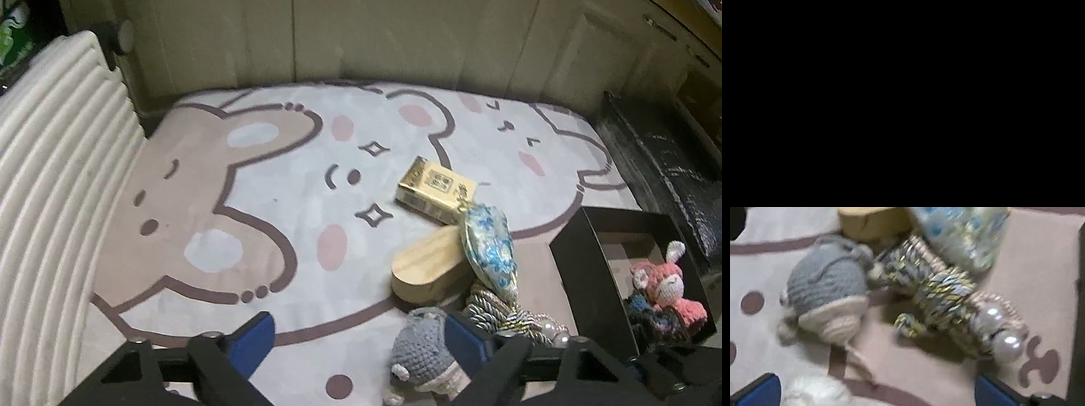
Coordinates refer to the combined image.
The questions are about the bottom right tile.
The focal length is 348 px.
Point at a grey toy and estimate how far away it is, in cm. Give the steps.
Pixel: (827, 290)
Edge pixels: (781, 301), (869, 304)
Size in pixels = √((869 - 781)² + (304 - 301)²) = 88 px
True size ≈ 5.7 cm
Distance = focal length · true size / size in pixels = 348 · 5.7 / 88 = 22.5 cm
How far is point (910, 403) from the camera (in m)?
0.217
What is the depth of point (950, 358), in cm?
22.6
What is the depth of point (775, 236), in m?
0.284
